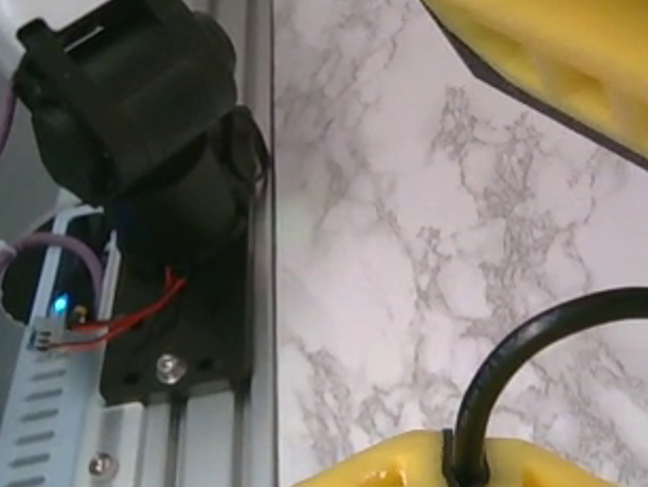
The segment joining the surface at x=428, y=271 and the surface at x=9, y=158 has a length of 29.7 centimetres.
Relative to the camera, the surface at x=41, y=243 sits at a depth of 50.1 centimetres.
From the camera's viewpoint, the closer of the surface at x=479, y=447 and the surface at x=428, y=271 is the surface at x=479, y=447.
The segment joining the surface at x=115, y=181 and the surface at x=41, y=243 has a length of 15.0 centimetres.
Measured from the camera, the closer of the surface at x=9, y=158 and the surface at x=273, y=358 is the surface at x=273, y=358.
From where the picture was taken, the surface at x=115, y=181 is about 37.0 centimetres away.
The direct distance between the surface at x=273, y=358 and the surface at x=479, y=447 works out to 33.7 centimetres.
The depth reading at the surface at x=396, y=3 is 59.0 centimetres.
